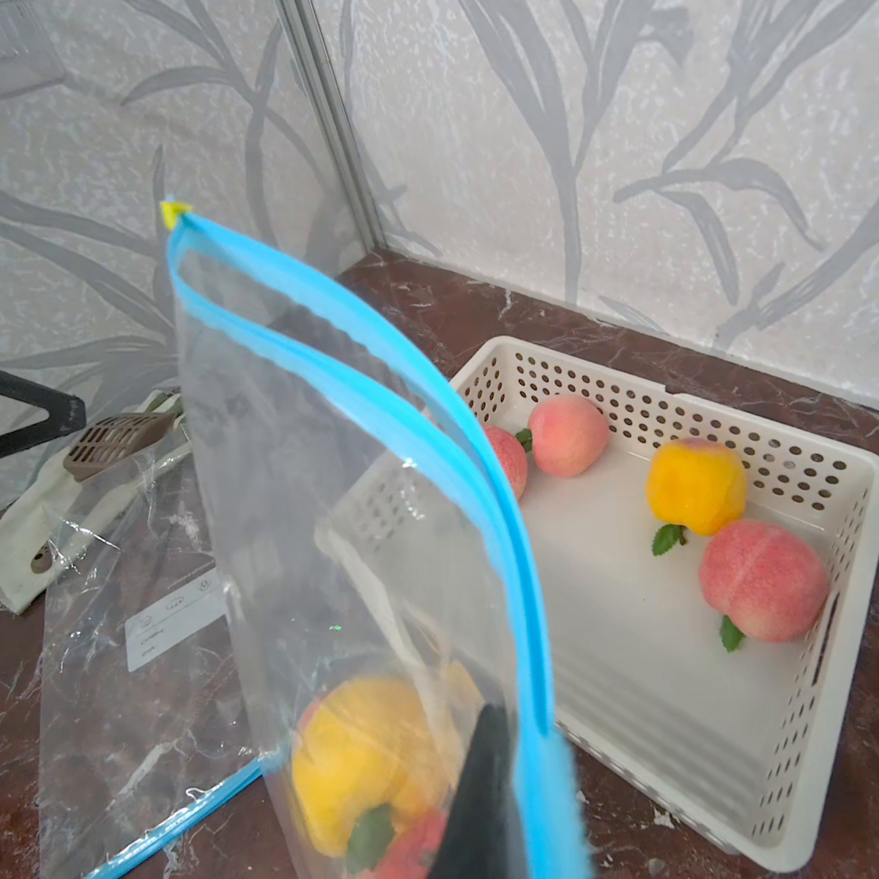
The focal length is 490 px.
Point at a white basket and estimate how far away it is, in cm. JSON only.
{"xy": [718, 727], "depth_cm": 32.7}
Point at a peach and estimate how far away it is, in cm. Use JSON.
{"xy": [762, 575], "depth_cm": 32.1}
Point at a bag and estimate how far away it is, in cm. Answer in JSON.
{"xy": [147, 743], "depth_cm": 37.3}
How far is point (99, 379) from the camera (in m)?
0.64
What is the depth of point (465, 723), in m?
0.18
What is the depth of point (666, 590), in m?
0.39
